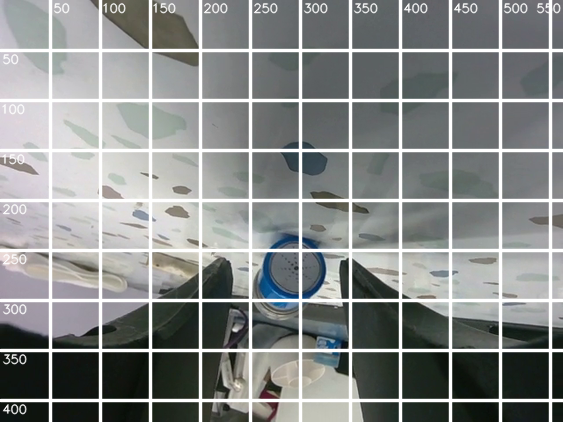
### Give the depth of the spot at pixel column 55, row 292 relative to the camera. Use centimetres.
74.0 cm

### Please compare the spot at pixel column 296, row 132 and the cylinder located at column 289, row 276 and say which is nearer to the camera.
the spot at pixel column 296, row 132

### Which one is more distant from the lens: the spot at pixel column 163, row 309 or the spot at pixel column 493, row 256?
the spot at pixel column 493, row 256

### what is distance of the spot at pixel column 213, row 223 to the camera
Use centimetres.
16.4 cm

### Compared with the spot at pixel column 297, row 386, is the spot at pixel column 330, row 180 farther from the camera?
no

